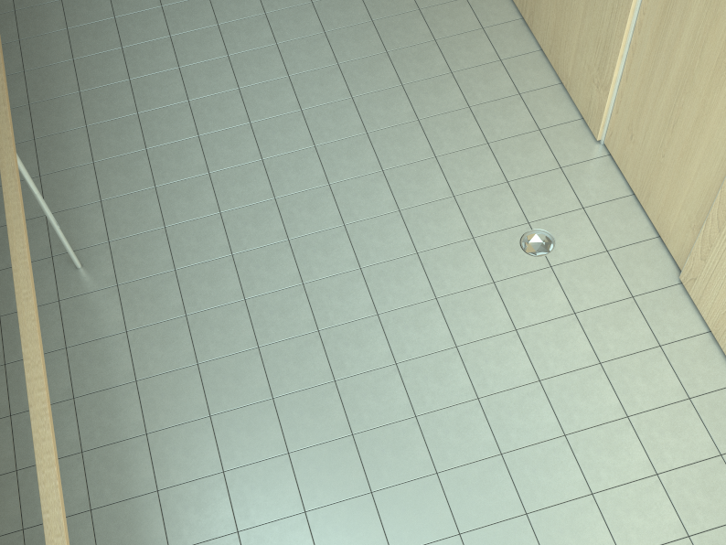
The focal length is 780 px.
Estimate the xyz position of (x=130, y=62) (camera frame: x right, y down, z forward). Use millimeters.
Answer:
(-1499, -1296, 5555)

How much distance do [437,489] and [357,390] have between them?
0.67 meters

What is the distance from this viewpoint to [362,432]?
3712 millimetres

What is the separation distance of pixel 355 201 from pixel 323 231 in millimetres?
277

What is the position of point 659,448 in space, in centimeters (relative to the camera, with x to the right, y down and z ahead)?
(140, 81, 356)

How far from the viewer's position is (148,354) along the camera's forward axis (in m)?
4.08

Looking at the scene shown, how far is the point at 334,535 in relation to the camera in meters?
3.38

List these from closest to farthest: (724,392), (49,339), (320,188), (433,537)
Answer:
(433,537) < (724,392) < (49,339) < (320,188)

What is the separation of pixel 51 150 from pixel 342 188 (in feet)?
5.97

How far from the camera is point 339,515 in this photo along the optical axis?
3.44m

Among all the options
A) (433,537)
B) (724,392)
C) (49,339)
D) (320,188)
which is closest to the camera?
(433,537)

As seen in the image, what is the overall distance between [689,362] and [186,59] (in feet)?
12.0

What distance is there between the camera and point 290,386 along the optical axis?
3905mm

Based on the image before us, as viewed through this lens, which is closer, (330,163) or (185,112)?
(330,163)

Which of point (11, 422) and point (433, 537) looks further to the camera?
point (11, 422)

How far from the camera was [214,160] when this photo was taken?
4945 millimetres

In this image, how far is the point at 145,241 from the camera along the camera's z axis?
458 centimetres

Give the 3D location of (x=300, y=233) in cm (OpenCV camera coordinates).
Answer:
(-35, -20, 454)

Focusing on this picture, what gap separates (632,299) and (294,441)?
6.23ft

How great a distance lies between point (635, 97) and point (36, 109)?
3596 millimetres

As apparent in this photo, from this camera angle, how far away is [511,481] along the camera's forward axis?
11.5 ft

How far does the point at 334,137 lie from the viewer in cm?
500
